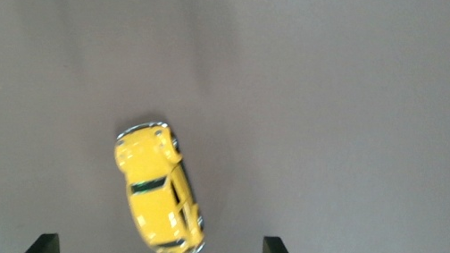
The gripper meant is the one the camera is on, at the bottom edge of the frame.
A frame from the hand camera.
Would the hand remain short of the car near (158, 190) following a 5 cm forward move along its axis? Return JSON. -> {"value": true}
